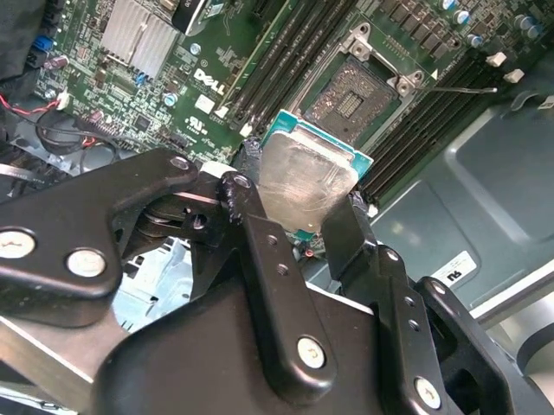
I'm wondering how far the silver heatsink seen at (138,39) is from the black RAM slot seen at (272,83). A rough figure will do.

~10 centimeters.

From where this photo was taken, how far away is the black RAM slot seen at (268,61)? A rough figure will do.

~26 centimeters.

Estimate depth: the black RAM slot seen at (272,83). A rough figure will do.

~26 centimeters.

